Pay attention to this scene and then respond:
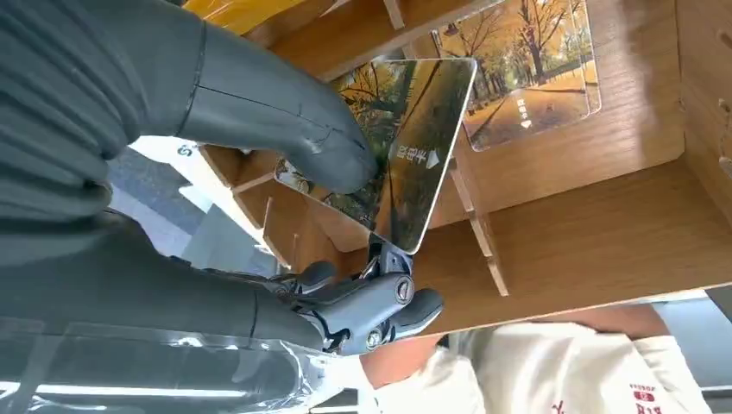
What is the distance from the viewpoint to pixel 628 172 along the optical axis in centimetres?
20.7

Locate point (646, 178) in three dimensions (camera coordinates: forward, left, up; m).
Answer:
(0.203, -0.153, 0.017)

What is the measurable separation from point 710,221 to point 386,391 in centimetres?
51.1

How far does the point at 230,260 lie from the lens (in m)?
1.32

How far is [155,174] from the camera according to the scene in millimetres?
1455

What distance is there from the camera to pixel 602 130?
7.48 inches

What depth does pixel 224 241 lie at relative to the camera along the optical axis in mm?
1335

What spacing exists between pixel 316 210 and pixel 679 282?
0.629ft

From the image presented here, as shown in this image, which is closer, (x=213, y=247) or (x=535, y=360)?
(x=535, y=360)

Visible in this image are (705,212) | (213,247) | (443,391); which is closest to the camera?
(705,212)

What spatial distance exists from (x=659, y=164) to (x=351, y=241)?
18.2 centimetres

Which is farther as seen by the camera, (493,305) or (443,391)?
(443,391)

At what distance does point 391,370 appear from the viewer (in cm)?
57.5

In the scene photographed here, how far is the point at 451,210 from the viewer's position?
0.754 feet

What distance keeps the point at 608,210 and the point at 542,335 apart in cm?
55.7

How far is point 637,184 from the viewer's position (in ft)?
0.67

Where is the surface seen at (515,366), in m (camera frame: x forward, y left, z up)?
(0.649, -0.260, -0.276)

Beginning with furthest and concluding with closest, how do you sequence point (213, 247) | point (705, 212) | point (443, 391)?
point (213, 247)
point (443, 391)
point (705, 212)

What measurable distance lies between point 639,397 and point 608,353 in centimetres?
7.3

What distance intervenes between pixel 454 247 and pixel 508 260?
0.03 metres

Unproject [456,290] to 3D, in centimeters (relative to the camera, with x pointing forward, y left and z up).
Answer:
(22.2, -5.3, -4.8)

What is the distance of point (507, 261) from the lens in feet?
0.71

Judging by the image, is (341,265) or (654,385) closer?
(341,265)
